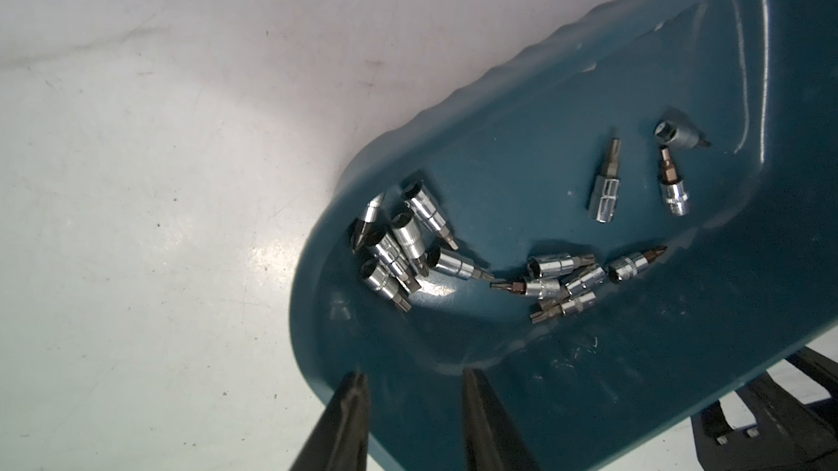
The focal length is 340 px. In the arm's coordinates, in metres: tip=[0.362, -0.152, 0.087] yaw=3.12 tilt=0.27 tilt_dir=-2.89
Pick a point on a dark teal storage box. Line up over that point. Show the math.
Dark teal storage box: pixel (738, 42)
Going straight down, the gripper lands at: (359, 253)
Gap right in the image ≈ 0.181 m
Gap up in the image ≈ 0.081 m
Image right, in the arm's axes = (cos(yaw), sin(yaw)) = (cos(3.12), sin(3.12)) = (-1.000, 0.022)
Image up, in the arm's axes = (-sin(yaw), cos(yaw)) = (-0.022, -1.000)
Move = gap right × image right + gap up × image up = 0.181 × (-1.000, 0.022) + 0.081 × (-0.022, -1.000) = (-0.183, -0.077) m
Goal = tip + move = (0.362, -0.152) + (-0.183, -0.077) = (0.179, -0.229) m
Distance to move = √((-0.183)² + (-0.077)²) = 0.199 m
Lined up already (within 0.02 m)? 0.199 ≥ 0.02, so no
